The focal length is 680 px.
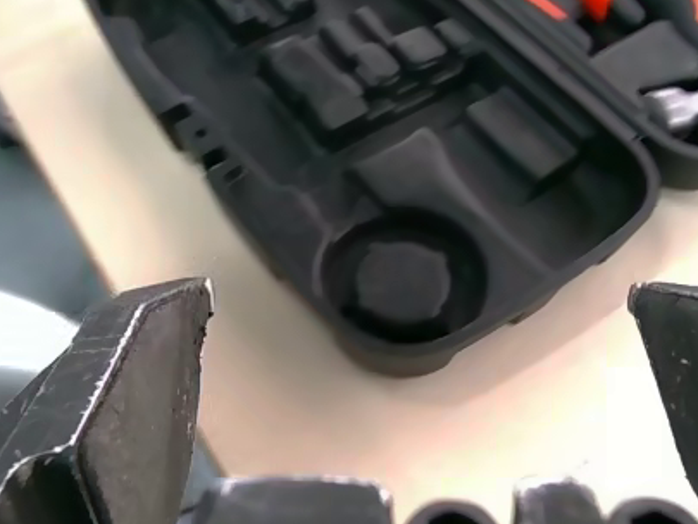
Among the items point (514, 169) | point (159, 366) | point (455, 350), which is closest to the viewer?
point (159, 366)

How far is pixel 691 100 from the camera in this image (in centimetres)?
27.0

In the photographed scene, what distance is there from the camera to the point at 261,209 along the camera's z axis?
24.7cm

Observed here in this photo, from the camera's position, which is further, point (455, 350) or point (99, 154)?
point (99, 154)

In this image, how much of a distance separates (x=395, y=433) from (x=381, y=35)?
0.171 m

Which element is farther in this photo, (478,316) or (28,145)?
(28,145)

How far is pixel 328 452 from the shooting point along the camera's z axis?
0.222m

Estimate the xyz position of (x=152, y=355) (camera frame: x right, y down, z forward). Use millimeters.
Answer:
(-22, 10, 76)

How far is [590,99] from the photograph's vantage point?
0.871 feet

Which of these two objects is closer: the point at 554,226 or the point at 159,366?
the point at 159,366

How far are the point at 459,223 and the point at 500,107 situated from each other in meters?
0.066

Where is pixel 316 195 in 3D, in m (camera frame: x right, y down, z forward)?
(-0.012, -0.025, 0.258)

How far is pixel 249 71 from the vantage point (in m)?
0.305

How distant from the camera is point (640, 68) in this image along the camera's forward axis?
281mm

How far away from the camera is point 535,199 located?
0.265 metres

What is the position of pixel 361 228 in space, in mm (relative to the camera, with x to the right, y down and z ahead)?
(5, -12, 249)

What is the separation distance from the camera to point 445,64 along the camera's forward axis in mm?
293

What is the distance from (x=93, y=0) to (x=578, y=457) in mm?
269

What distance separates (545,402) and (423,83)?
0.142 meters

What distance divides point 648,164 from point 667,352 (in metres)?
0.177

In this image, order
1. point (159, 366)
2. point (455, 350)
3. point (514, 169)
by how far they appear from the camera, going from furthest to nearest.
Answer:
point (514, 169), point (455, 350), point (159, 366)

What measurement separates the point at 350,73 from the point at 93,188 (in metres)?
0.116

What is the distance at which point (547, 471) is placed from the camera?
0.215 meters
